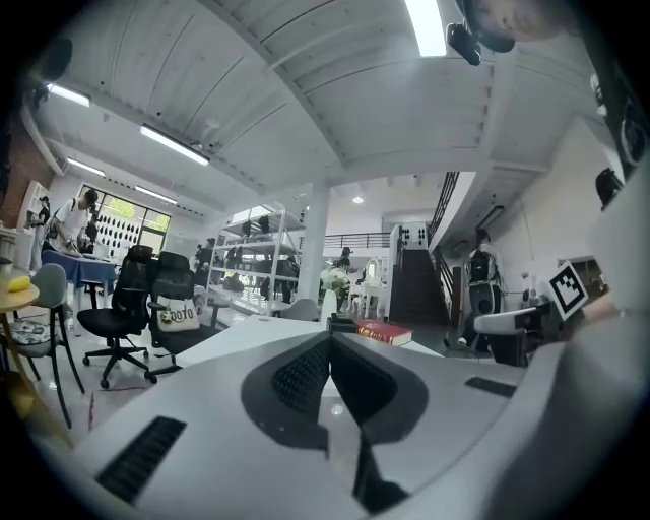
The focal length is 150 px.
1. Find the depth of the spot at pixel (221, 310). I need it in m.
2.79
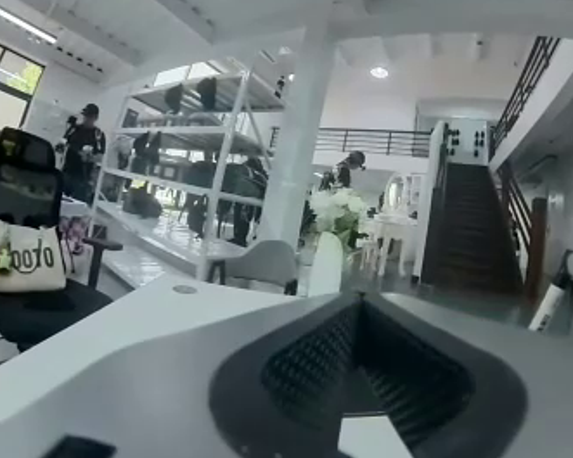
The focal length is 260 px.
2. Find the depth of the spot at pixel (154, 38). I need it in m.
3.02
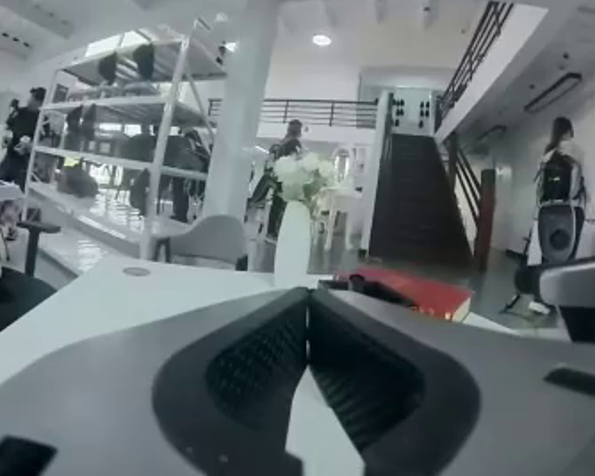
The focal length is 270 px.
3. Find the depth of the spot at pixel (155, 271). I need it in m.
0.60
